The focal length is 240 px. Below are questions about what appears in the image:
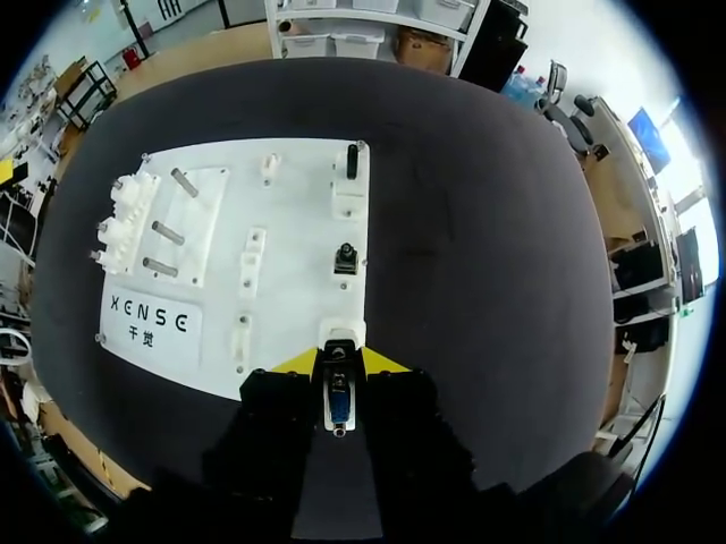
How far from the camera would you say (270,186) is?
0.207m

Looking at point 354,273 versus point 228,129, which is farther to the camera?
point 228,129

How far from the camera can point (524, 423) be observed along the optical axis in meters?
0.171

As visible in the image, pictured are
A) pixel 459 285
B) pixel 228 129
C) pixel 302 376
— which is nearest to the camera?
pixel 302 376

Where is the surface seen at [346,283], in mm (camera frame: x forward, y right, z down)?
(189, -3, 15)

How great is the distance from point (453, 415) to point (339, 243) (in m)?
0.189

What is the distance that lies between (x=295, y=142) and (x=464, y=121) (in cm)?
23.1

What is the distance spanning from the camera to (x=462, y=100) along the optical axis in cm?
27.9

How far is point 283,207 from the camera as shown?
202 millimetres

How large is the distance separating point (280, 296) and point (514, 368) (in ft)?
0.782

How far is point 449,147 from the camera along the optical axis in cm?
24.5

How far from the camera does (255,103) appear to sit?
246mm

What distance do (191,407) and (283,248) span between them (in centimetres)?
17.6

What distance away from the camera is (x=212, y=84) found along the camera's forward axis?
0.259 meters

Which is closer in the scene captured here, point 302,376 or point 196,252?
point 302,376

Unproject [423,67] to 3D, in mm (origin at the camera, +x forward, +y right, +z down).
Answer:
(1010, 436, -1171)

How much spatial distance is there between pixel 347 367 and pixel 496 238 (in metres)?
0.207

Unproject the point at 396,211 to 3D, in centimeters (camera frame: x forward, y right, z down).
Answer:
(21.7, 4.3, -5.0)

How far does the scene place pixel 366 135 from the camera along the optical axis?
9.40 inches

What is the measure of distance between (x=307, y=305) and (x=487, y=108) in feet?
1.307

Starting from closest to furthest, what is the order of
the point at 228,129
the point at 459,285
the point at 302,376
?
the point at 302,376 < the point at 459,285 < the point at 228,129

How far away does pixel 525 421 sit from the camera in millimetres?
172

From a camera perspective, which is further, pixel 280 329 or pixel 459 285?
pixel 459 285
